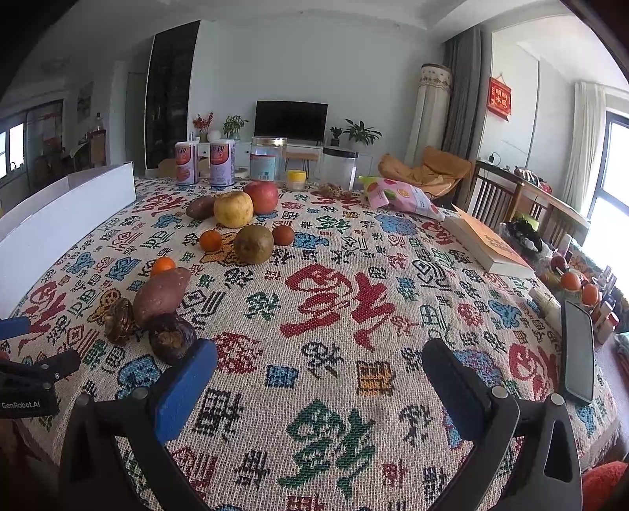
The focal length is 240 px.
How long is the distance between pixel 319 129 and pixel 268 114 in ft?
2.156

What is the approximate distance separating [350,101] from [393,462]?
306.8 centimetres

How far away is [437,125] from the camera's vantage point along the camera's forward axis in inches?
82.33

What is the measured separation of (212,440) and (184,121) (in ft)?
11.362

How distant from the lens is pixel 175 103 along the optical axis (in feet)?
7.240

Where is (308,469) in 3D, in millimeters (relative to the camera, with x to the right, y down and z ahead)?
(-6, 122, 111)

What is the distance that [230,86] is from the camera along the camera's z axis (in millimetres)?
2239

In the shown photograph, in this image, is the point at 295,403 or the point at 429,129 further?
the point at 429,129

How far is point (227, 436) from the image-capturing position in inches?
4.81

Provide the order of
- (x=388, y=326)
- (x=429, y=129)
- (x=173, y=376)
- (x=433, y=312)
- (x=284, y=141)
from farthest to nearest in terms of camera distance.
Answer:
(x=429, y=129)
(x=284, y=141)
(x=433, y=312)
(x=388, y=326)
(x=173, y=376)

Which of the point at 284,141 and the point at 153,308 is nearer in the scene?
the point at 153,308

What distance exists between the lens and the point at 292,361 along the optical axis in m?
0.183

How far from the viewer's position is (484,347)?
0.202 m

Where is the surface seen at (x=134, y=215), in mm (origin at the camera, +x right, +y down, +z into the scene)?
(-368, -109, 374)

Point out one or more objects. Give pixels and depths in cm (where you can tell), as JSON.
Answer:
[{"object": "brownish-green pear", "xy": [254, 244], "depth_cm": 26.3}, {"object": "small reddish round fruit", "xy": [283, 235], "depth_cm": 31.9}, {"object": "tall window", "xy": [613, 189]}]

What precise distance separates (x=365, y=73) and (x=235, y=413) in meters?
3.174

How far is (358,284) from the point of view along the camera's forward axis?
0.914 ft

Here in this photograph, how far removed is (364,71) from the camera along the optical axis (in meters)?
2.103
